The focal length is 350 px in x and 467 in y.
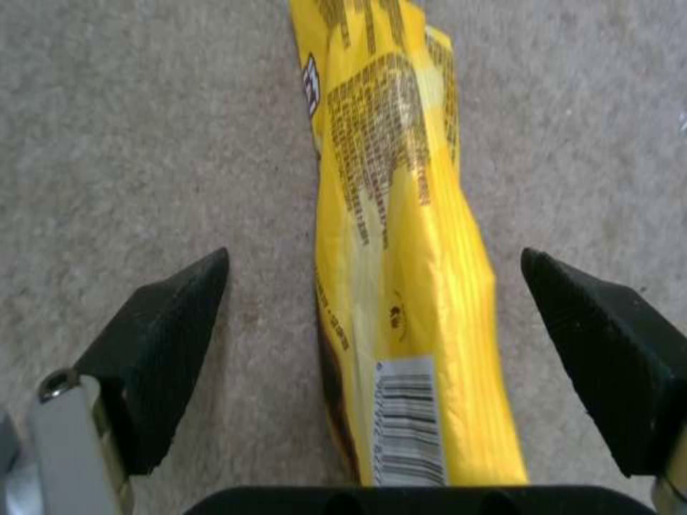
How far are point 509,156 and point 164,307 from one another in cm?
16.9

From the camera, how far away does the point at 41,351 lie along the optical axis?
117mm

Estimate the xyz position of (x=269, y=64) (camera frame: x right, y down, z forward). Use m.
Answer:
(-0.031, -0.059, 0.142)

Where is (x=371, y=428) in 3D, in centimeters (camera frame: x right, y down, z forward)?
(0.8, 3.7, 10.1)

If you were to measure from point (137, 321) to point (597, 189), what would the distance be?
8.91 inches

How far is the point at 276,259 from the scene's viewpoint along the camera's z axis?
0.139 metres

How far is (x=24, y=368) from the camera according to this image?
4.50 inches

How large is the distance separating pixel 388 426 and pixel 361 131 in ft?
0.215

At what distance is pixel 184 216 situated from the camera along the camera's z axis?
0.131 meters

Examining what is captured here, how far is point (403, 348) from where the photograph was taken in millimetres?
94

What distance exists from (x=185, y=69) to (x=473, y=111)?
0.134 metres

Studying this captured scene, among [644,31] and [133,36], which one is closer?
[133,36]

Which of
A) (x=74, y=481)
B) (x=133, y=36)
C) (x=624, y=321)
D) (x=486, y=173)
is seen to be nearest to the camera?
(x=74, y=481)

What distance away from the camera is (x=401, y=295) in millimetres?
95

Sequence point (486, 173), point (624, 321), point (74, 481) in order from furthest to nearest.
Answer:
point (486, 173), point (624, 321), point (74, 481)

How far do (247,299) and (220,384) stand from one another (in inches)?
1.02

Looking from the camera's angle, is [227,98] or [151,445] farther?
[227,98]

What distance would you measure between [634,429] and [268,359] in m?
0.112

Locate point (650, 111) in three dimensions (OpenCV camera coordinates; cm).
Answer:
(18.4, -6.6, 21.0)

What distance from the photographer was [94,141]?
4.89 inches

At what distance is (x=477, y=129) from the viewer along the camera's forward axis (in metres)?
0.178

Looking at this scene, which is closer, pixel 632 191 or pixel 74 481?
pixel 74 481

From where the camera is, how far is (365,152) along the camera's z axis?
4.18 inches
